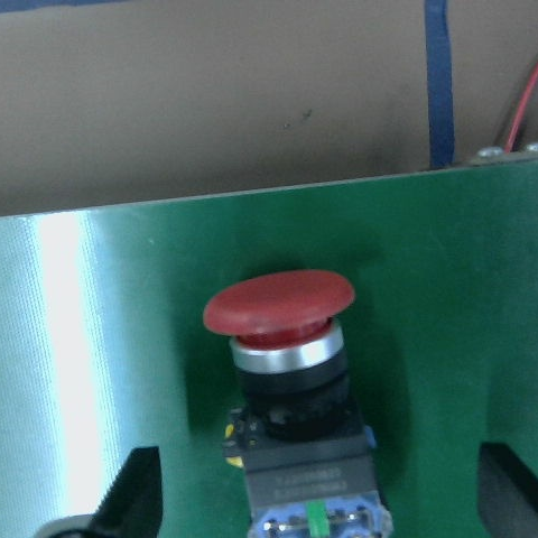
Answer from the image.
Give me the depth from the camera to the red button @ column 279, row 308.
0.133 m
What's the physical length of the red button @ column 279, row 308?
0.041 m
